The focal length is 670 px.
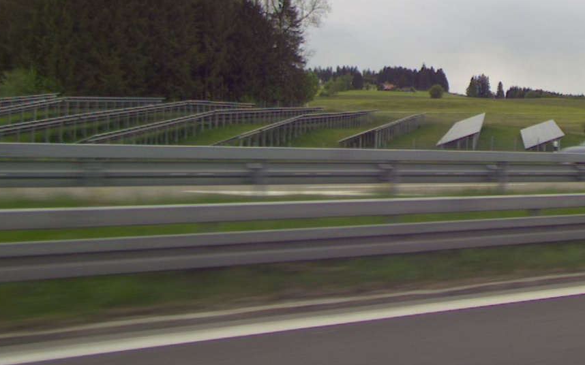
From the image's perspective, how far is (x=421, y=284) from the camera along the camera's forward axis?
6795 millimetres

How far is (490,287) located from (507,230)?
2.87 feet

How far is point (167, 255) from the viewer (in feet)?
20.5

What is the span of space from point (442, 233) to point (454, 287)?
0.67 m

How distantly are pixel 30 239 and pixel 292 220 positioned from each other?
8.60 feet

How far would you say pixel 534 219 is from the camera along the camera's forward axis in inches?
298

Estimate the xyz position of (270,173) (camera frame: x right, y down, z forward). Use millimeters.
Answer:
(-273, -130, 9618)

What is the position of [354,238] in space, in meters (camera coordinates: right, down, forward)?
(0.65, 0.55, 6.88)

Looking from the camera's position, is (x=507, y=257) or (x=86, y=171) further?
(x=86, y=171)

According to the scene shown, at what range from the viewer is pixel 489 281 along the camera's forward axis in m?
6.97

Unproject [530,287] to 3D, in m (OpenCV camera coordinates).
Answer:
(2.58, 1.12, 7.04)

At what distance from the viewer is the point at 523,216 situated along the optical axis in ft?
24.7

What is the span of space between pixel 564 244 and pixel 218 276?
416 centimetres

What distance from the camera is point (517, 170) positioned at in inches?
431

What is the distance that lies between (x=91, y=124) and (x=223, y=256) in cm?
6668

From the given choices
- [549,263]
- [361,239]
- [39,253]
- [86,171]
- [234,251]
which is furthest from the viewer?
[86,171]

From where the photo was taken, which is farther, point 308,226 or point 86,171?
point 86,171

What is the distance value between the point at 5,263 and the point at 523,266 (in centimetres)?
502

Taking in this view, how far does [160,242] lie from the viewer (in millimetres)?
6212

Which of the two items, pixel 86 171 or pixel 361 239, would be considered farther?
pixel 86 171

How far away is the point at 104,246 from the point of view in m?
6.14

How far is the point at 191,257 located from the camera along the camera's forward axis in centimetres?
634

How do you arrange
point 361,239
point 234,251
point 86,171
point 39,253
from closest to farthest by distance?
1. point 39,253
2. point 234,251
3. point 361,239
4. point 86,171
